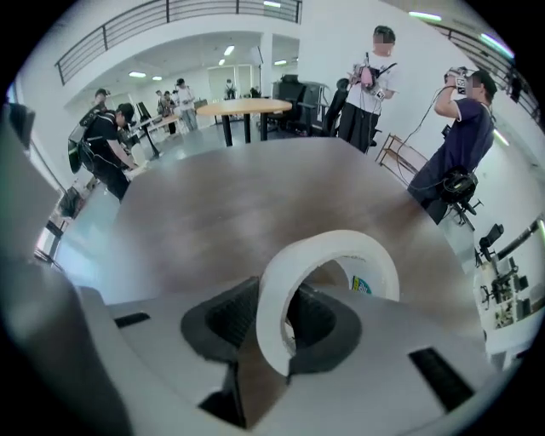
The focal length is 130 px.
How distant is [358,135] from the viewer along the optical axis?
3.502ft

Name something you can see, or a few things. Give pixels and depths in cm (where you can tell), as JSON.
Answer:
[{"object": "tabletop", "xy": [255, 196], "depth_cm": 25.9}, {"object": "roll", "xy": [341, 245]}]

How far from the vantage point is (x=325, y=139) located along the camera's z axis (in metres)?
0.46

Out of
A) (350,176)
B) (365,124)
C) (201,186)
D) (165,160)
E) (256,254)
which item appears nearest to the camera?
(256,254)

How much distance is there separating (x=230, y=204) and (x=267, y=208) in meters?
0.07

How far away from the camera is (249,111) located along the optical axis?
0.83m

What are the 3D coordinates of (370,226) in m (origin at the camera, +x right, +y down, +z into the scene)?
(0.201, 0.019, 0.226)

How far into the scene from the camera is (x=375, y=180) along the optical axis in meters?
0.33

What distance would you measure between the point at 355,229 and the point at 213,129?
4029 mm

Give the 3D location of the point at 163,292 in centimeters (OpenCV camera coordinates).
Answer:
(-16.1, 11.3, 14.1)

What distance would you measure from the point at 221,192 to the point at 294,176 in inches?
6.77

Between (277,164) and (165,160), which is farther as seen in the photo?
(165,160)

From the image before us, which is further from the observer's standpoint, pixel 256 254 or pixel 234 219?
pixel 234 219

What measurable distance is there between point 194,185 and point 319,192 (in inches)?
11.35

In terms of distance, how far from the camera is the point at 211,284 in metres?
0.16

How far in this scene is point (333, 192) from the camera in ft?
0.91

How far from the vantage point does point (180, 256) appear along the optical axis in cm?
17.7

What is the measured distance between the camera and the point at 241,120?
11.090 feet
